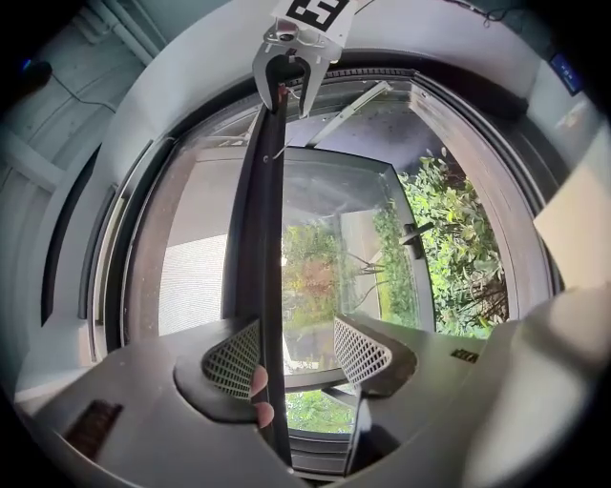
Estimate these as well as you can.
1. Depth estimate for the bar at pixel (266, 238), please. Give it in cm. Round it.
The bar at pixel (266, 238) sits about 10cm away.
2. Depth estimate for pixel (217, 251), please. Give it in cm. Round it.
Pixel (217, 251) sits about 34cm away.
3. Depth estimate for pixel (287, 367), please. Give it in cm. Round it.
Pixel (287, 367) sits about 27cm away.
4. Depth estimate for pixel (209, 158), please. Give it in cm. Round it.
Pixel (209, 158) sits about 42cm away.
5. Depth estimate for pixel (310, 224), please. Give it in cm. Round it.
Pixel (310, 224) sits about 41cm away.
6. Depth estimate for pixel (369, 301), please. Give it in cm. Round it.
Pixel (369, 301) sits about 37cm away.
